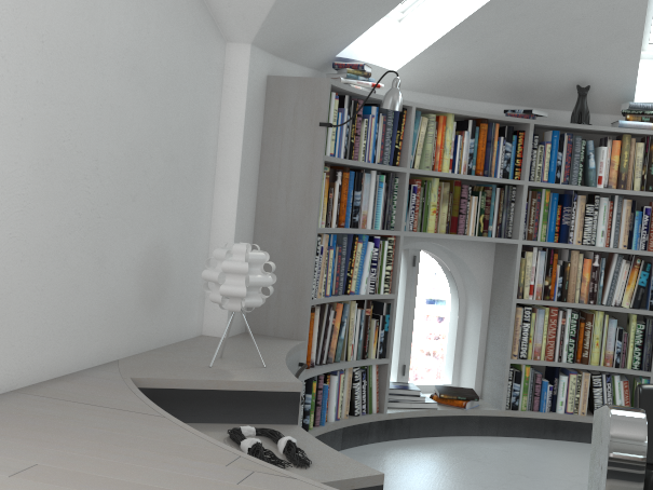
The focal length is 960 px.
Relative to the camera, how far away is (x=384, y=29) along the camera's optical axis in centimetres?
577

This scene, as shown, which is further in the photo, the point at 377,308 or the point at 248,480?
the point at 377,308

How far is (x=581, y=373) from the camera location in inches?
250

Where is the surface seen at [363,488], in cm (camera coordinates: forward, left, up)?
(324, -12, -82)

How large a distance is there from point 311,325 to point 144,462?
2648mm

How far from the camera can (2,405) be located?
9.94ft

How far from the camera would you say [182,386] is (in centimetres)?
371

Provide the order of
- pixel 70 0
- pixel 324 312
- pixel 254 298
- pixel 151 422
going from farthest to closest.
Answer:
pixel 324 312 > pixel 254 298 > pixel 70 0 > pixel 151 422

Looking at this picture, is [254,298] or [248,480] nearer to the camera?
[248,480]

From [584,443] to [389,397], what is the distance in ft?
4.42

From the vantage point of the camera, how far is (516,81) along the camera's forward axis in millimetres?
6237

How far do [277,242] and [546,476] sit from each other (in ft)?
6.62

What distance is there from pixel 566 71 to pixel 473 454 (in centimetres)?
249

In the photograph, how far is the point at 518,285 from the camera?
20.4 feet

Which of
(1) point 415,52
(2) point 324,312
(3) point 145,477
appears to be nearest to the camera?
(3) point 145,477

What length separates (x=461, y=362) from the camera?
668cm

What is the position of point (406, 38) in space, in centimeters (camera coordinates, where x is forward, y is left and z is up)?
(583, -49, 126)

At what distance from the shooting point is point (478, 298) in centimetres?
653

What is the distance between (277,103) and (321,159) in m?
0.38

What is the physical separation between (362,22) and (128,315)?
7.05ft

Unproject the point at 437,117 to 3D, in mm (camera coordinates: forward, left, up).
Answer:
(5943, -687, 792)

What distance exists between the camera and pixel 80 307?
3635mm

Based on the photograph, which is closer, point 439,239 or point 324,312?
point 324,312
